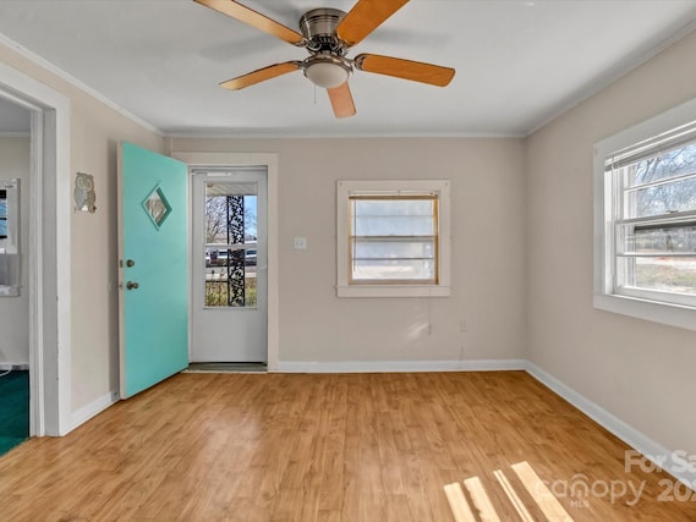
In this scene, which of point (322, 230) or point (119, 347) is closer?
point (119, 347)

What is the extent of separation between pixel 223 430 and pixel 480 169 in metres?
3.24

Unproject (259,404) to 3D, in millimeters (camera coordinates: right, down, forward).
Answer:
(-703, 1147, 2972)

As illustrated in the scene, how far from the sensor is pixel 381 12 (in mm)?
1473

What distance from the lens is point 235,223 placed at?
393 centimetres

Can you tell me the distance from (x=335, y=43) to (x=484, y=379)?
3.05 m

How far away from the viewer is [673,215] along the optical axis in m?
2.03

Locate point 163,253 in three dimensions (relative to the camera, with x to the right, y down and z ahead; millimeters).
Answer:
(-1689, -68, 3424)

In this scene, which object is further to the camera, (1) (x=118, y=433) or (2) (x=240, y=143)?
(2) (x=240, y=143)

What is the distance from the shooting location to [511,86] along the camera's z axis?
8.58 feet

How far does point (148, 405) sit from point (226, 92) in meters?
2.50

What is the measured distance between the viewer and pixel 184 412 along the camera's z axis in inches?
112

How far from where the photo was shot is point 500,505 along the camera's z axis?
1746mm

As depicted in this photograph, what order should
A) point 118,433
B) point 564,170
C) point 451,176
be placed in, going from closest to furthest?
point 118,433
point 564,170
point 451,176

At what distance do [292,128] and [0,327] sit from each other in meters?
3.64

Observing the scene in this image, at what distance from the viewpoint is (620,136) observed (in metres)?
2.32

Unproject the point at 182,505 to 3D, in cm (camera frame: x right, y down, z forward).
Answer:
(-80, 118, 180)

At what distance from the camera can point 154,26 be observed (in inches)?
76.8

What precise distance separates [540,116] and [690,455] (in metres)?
2.66

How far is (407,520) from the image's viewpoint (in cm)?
166

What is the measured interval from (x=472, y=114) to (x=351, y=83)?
1.21 meters

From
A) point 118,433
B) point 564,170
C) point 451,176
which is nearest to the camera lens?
point 118,433

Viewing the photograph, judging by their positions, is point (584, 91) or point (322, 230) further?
point (322, 230)
